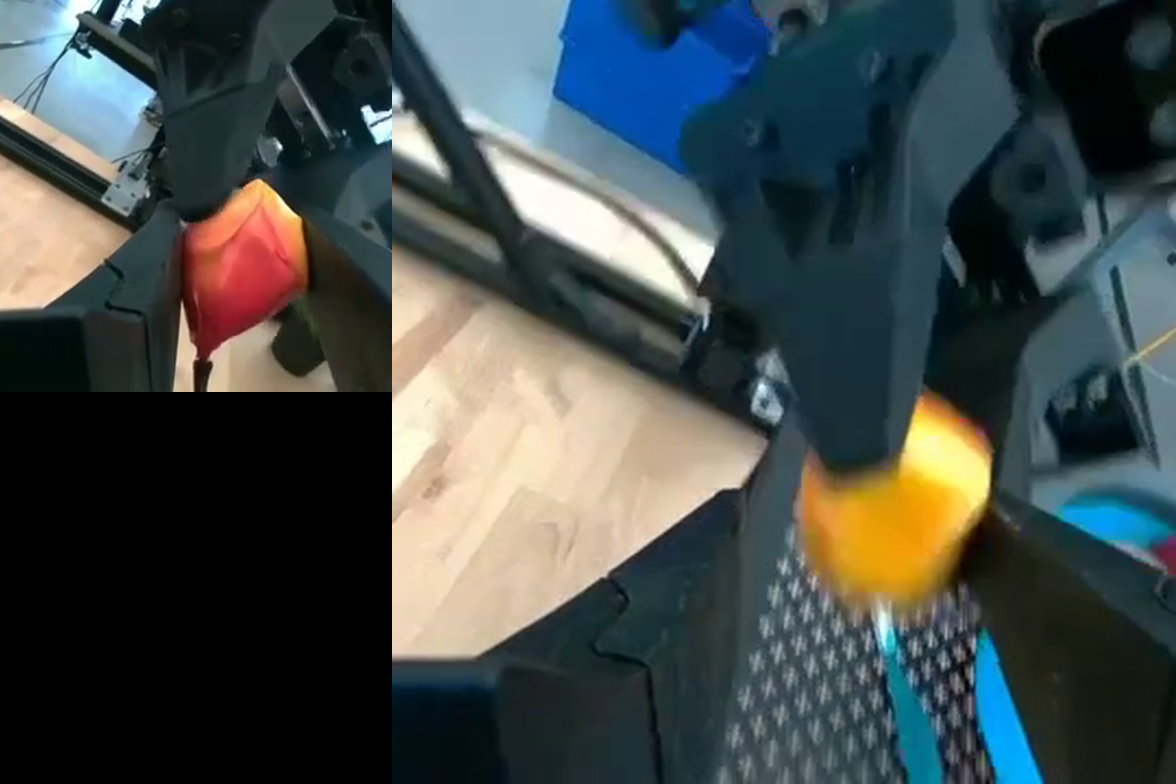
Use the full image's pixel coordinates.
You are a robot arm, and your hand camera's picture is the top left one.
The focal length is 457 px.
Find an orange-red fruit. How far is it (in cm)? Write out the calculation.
Pixel: (240, 254)
Opposite edges: (202, 220), (270, 317)
Apparent size = sqrt((270 - 202)^2 + (317 - 220)^2) = 118 px
True size ≈ 2.5 cm
Distance from the camera = focal length * true size / apparent size = 457 * 2.5 / 118 = 9.7 cm
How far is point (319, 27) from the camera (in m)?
0.14
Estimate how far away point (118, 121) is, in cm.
347.8
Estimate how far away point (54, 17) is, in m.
5.08
